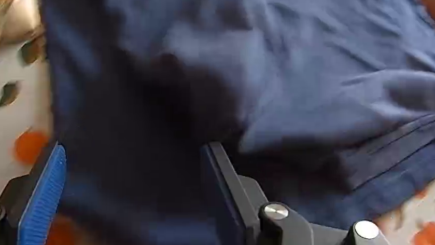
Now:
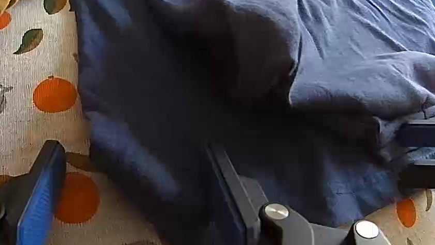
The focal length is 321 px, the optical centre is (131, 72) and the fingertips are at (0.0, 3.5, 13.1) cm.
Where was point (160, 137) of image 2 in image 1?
[130, 185]
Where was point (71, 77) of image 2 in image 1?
[47, 130]
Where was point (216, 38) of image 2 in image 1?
[177, 89]
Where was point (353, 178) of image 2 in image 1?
[317, 208]
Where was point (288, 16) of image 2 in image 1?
[251, 56]
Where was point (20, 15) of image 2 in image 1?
out of view
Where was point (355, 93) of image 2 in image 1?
[314, 132]
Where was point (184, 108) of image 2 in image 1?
[150, 158]
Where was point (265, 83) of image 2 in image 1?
[221, 134]
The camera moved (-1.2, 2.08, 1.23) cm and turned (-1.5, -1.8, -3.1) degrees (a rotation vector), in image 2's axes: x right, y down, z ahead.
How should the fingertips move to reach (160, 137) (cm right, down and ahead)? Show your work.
Match in image 1: (130, 185)
Lens distortion: small
Without the rotation = (130, 185) rotated by (1.5, 1.8, 3.1) degrees = (134, 176)
Disparity in y = 176 − 137 = 39 px
Pixels from centre = 176 − 72 = 104 px
Depth = (focal length × move down − pixels from centre × move ahead) ÷ disparity = (321 × 2.08 − 104 × 1.23) ÷ 39 = (667.68 − 127.92) ÷ 39 = 539.76 ÷ 39 = 13.8 cm
Right of the camera = (x − centre x) × depth ÷ focal length = (160 − 131) × 13.8 ÷ 321 = 1.2 cm
Down from the camera = (y − centre y) × depth ÷ focal length = (137 − 72) × 13.8 ÷ 321 = 2.8 cm
Offset = (right, down, depth) − fingertips = (1.2, 2.8, 13.8) − (0.0, 3.5, 13.1) = (1.2, -0.7, 0.7) cm
Would the fingertips close on that exact spot? maybe
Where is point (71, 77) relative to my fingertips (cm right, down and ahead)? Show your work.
Match in image 1: (47, 130)
Lens distortion: small
Without the rotation = (47, 130) rotated by (1.5, 1.8, 3.1) degrees = (55, 117)
Disparity in y = 117 − 77 = 40 px
Pixels from centre = 117 − 72 = 45 px
Depth = (focal length × move down − pixels from centre × move ahead) ÷ disparity = (321 × 2.08 − 45 × 1.23) ÷ 40 = (667.68 − 55.35) ÷ 40 = 612.33 ÷ 40 = 15.3 cm
Right of the camera = (x − centre x) × depth ÷ focal length = (71 − 131) × 15.3 ÷ 321 = -2.9 cm
Down from the camera = (y − centre y) × depth ÷ focal length = (77 − 72) × 15.3 ÷ 321 = 0.2 cm
Offset = (right, down, depth) − fingertips = (-2.9, 0.2, 15.3) − (0.0, 3.5, 13.1) = (-2.9, -3.3, 2.2) cm
Would the fingertips close on that exact spot? no
